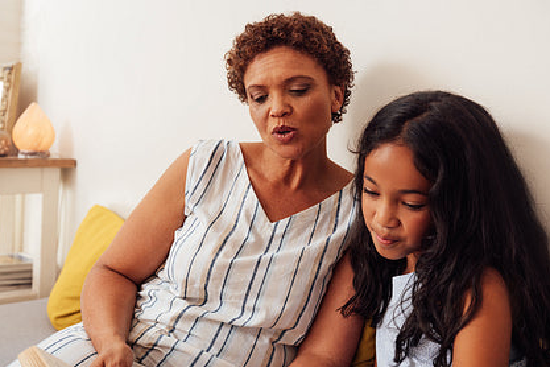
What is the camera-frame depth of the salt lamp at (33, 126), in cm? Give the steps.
Edges: (33, 102), (33, 156)
True span across the line of sight ≈ 22.4 cm
Apparent span = 156 − 102 = 54 px
Focal length ≈ 610 px
Distance from the camera = focal length × true span / apparent span = 610 × 22.4 / 54 = 253.0 cm
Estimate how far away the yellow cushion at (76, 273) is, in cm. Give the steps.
Edges: (107, 208), (55, 329)
True span across the line of sight ≈ 41.1 cm
Apparent span = √((107 − 55)² + (329 − 208)²) = 132 px
Distance from the camera = focal length × true span / apparent span = 610 × 41.1 / 132 = 189.9 cm
